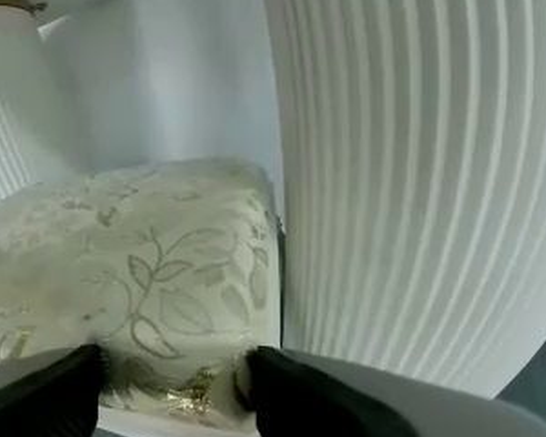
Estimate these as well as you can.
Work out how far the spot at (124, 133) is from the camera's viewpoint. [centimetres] about 55.4 cm
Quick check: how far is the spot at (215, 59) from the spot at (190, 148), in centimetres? about 21.2 cm
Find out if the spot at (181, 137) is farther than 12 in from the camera yes
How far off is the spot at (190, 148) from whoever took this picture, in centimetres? about 61.7 cm
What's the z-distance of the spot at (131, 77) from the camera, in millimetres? about 490 mm
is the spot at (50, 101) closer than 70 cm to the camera yes
